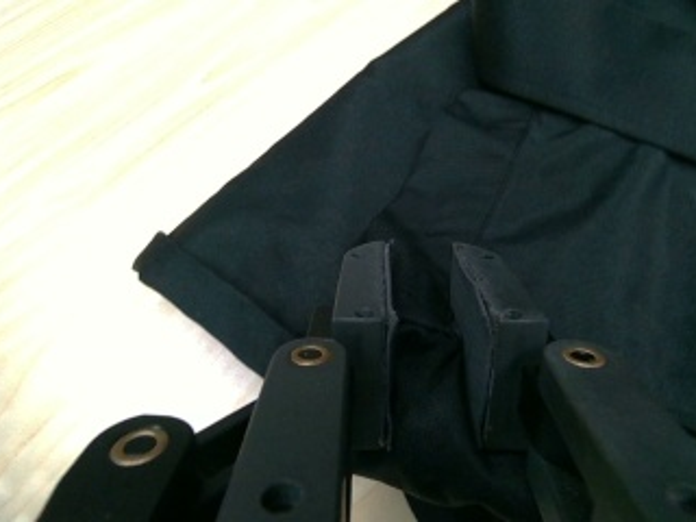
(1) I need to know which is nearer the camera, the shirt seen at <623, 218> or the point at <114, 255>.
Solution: shirt seen at <623, 218>
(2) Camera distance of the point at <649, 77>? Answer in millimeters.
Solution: 174
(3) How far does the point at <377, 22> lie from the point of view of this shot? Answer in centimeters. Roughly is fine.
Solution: 23
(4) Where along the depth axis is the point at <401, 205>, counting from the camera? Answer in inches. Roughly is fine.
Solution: 7
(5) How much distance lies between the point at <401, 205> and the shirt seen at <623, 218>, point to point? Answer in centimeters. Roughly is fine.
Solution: 8
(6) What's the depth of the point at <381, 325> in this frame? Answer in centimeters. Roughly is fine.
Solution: 8
